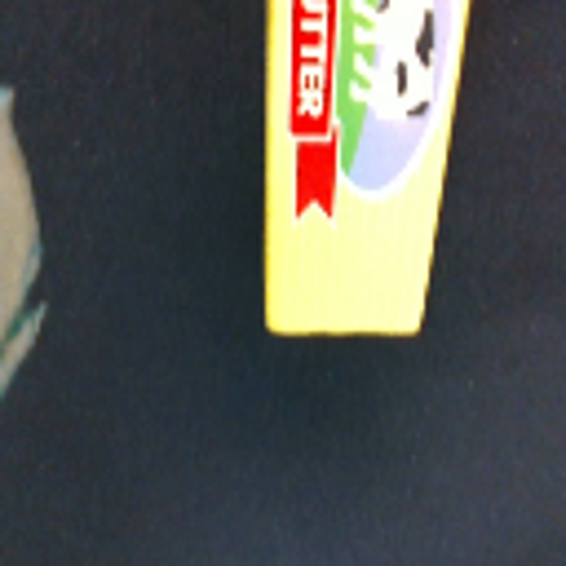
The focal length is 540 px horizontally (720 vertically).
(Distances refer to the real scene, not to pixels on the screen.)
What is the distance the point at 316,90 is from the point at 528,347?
79 mm

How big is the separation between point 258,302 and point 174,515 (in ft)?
0.202

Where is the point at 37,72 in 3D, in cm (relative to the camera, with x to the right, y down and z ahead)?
(-5.1, -3.3, 11.3)

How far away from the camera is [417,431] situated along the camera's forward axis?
0.149 metres

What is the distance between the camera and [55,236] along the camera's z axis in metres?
0.127

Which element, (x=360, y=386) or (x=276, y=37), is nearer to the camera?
(x=276, y=37)

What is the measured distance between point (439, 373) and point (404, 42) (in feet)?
0.233

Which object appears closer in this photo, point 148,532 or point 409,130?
point 409,130

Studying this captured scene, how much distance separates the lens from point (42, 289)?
132 mm

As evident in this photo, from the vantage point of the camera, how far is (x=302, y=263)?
11.1cm

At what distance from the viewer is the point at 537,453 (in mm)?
151

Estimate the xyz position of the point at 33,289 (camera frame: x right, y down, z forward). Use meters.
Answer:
(-0.061, 0.000, 0.132)

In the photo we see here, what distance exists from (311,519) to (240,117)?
0.310 ft

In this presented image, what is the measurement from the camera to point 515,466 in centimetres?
15.3

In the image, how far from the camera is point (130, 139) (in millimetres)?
117

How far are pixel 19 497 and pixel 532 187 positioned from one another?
152 millimetres

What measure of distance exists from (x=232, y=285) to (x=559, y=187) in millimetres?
76

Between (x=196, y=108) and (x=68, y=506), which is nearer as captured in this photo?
(x=196, y=108)

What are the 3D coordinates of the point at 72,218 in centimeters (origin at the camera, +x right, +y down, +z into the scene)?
(-4.8, -1.2, 12.5)

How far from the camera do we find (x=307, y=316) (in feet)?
0.379

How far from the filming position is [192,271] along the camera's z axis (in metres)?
0.130
